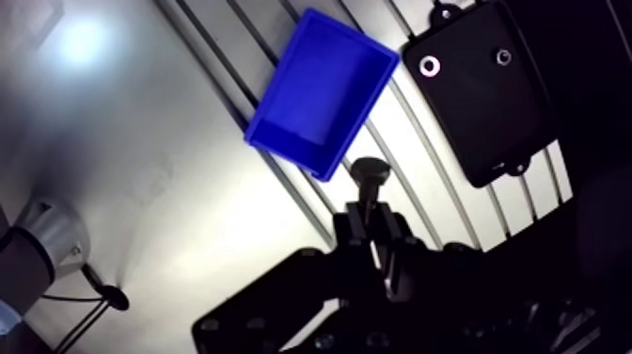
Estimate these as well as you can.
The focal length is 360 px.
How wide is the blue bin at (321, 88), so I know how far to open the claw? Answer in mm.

102 mm

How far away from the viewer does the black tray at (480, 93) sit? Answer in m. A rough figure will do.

0.39 m

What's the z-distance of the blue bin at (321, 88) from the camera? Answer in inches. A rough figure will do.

16 in

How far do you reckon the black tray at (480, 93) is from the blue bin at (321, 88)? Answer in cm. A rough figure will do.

20 cm

